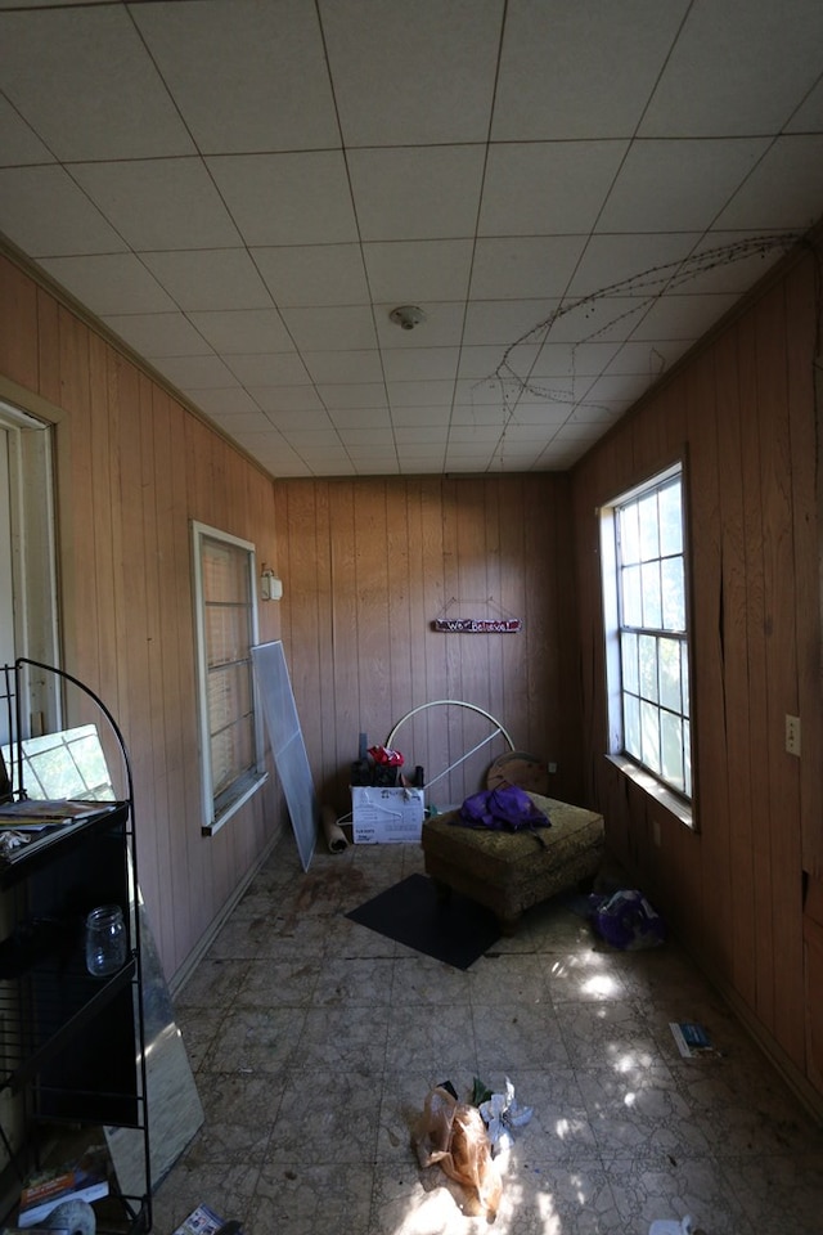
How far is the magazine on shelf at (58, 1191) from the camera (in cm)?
132.3
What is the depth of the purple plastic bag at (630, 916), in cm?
236.1
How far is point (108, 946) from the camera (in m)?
1.335
